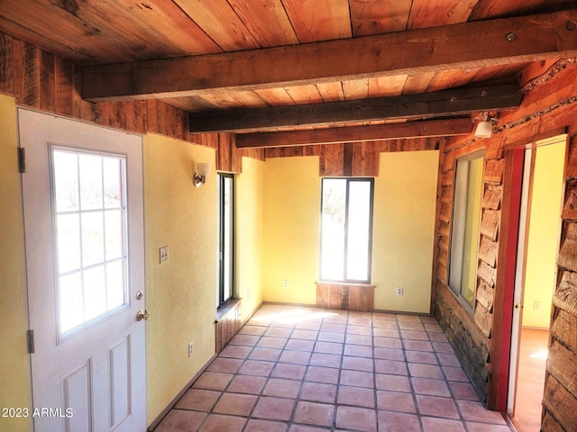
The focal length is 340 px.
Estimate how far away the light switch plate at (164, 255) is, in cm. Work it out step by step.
Endpoints: (163, 246), (163, 262)
True size ≈ 12.7 cm
Size in the image = 262 − 246 = 16 px
Depth = focal length × true size / size in the image = 340 × 12.7 / 16 = 269.9 cm
